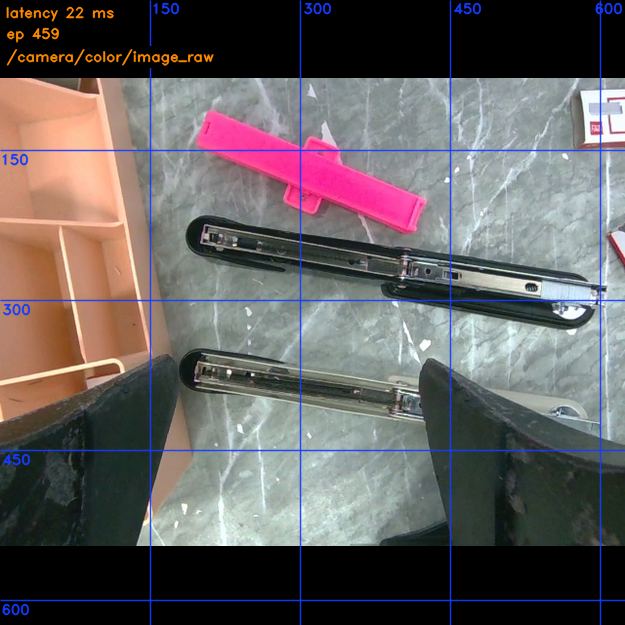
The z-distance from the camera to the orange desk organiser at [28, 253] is 25 cm.
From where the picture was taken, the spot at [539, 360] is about 31 cm away.
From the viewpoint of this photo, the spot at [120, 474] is 10 cm away.
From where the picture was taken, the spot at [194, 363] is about 27 cm away.
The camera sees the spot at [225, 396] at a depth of 30 cm.
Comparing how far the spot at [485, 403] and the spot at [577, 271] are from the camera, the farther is the spot at [577, 271].
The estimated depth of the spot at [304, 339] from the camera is 30 cm.
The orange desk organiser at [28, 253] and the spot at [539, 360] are 35 cm apart.
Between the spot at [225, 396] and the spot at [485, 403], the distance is 23 cm.
